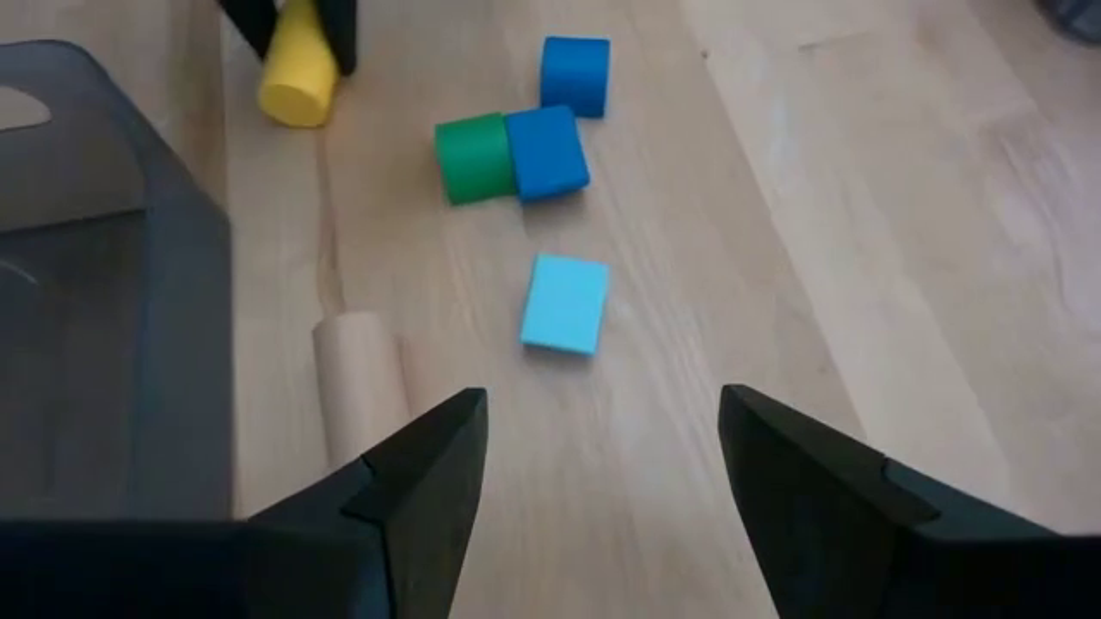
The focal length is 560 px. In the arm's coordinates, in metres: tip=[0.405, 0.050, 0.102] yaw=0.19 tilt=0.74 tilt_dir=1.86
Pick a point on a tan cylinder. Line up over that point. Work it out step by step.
Tan cylinder: pixel (356, 380)
Spot straight below the gripper: (608, 467)
Error right in the picture ≈ -0.089 m
Error up in the picture ≈ 0.026 m
Picture right, in the arm's axes = (cos(yaw), sin(yaw)) = (cos(0.19), sin(0.19)) = (0.982, 0.189)
Picture up, in the arm's axes = (-sin(yaw), cos(yaw)) = (-0.189, 0.982)
Move = error right × picture right + error up × picture up = -0.089 × (0.982, 0.189) + 0.026 × (-0.189, 0.982) = (-0.092, 0.009) m
Goal = tip + move = (0.405, 0.050) + (-0.092, 0.009) = (0.313, 0.059) m
Distance to move = √((-0.092)² + 0.009²) = 0.092 m
Lined up before moving (within 0.02 m)? 0.092 ≥ 0.02, so no
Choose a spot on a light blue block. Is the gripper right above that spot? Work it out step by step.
Light blue block: pixel (566, 303)
Spot straight below the gripper: (608, 467)
Error right in the picture ≈ -0.014 m
Error up in the picture ≈ 0.058 m
Picture right, in the arm's axes = (cos(yaw), sin(yaw)) = (cos(0.19), sin(0.19)) = (0.982, 0.189)
Picture up, in the arm's axes = (-sin(yaw), cos(yaw)) = (-0.189, 0.982)
Move = error right × picture right + error up × picture up = -0.014 × (0.982, 0.189) + 0.058 × (-0.189, 0.982) = (-0.025, 0.054) m
Goal = tip + move = (0.405, 0.050) + (-0.025, 0.054) = (0.380, 0.104) m
Distance to move = √((-0.025)² + 0.054²) = 0.060 m
Lined up (within 0.02 m)? 0.060 ≥ 0.02, so no
